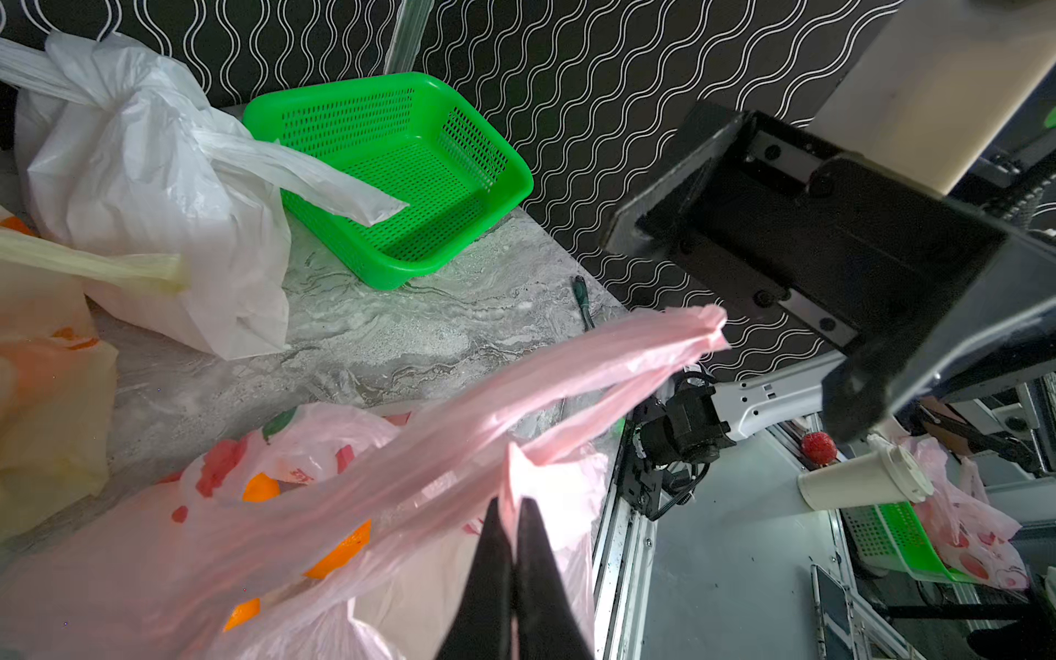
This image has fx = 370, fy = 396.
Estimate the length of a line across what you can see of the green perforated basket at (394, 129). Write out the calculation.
Actual size: about 26.8 cm
Edges: (316, 85), (463, 248)
Size in pixels = sqrt((463 - 316)^2 + (248 - 85)^2) = 219 px
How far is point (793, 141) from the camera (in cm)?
14.6
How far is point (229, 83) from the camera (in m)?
0.511
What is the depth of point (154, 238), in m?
0.249
